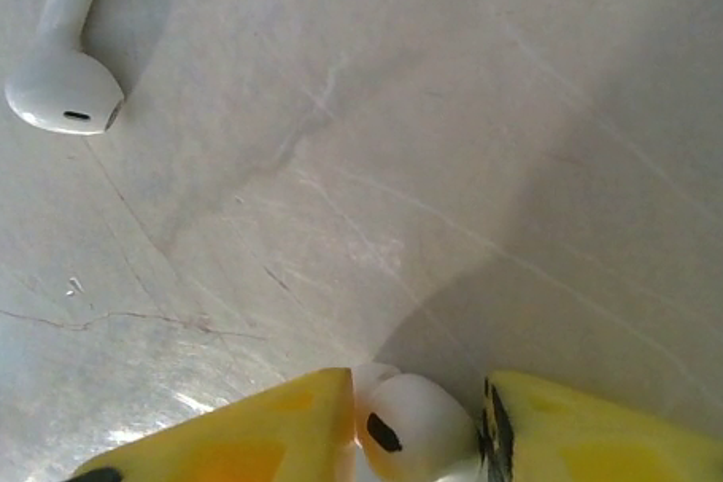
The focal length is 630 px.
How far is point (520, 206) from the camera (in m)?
0.080
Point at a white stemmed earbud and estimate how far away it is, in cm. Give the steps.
Position in the image: (417, 438)
Endpoints: (370, 466), (462, 406)
Span in the image = sqrt((462 - 370)^2 + (466 - 406)^2) = 110 px
Real span ≈ 1.6 cm
Depth = focal length * real span / span in the image = 630 * 1.6 / 110 = 9.2 cm
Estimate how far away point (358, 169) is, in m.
0.089
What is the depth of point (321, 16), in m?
0.083
